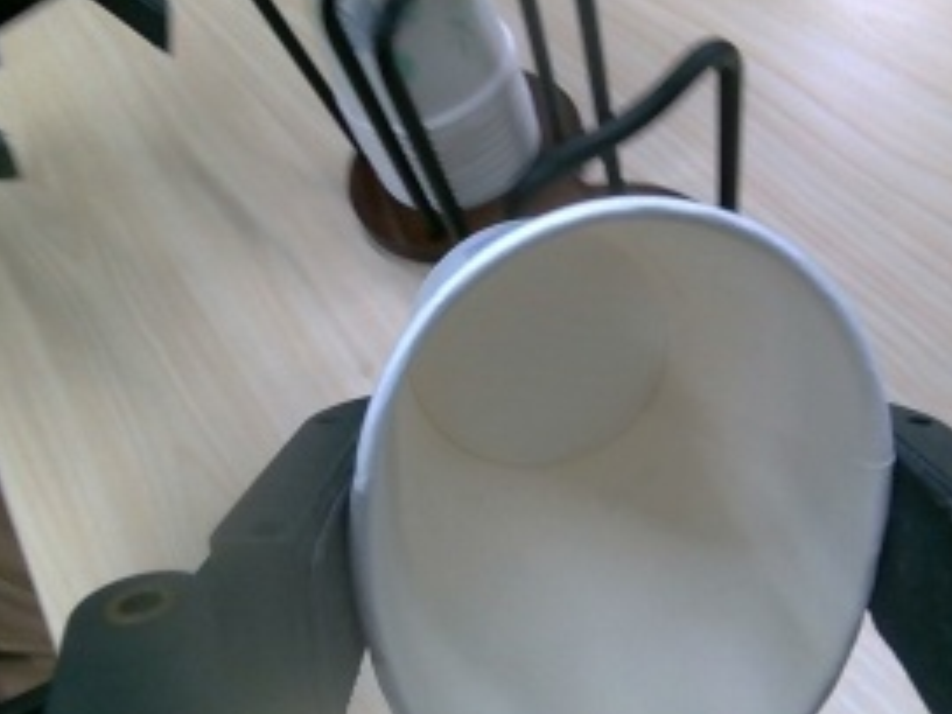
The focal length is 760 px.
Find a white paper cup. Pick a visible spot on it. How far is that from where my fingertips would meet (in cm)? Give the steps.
Where the fingertips would meet: pixel (607, 459), depth: about 11.2 cm
White paper cup: pixel (628, 453), depth: about 15.4 cm
Forward = object depth - fingertip depth = 15.4 - 11.2 = 4.2 cm
Right of the fingertips: about 0.8 cm
Down from the fingertips: about 0.2 cm
Straight-line distance = sqrt(forward^2 + right^2 + down^2) = sqrt(4.2^2 + 0.8^2 + 0.2^2) = 4.3 cm
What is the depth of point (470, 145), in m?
0.29
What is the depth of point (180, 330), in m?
0.33
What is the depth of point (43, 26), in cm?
47.7
